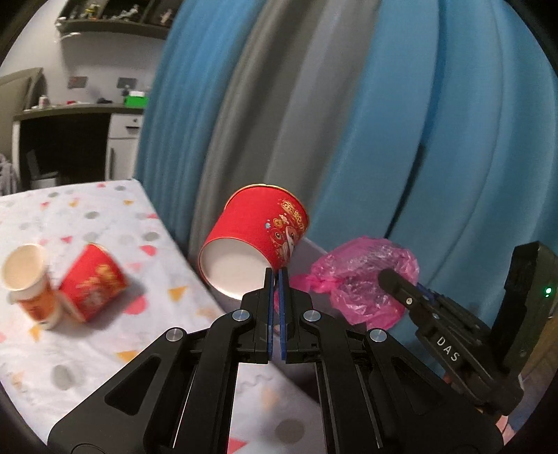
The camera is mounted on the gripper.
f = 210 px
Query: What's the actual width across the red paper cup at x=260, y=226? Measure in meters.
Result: I'd estimate 0.053 meters.
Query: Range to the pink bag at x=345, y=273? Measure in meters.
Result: I'd estimate 0.179 meters.
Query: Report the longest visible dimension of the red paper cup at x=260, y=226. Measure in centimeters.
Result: close to 8.9 centimeters
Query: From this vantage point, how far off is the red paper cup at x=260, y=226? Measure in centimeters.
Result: Roughly 13.0 centimeters.
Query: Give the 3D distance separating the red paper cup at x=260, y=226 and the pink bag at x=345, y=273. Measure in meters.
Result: My estimate is 0.097 meters.
